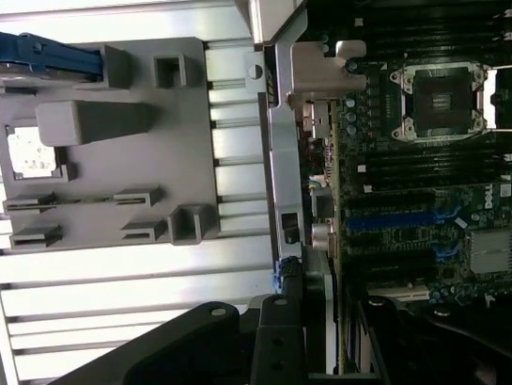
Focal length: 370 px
- How wide does the hand have to open to take the cpu socket? No need to be exact.
- The true width of the cpu socket is 8 cm.
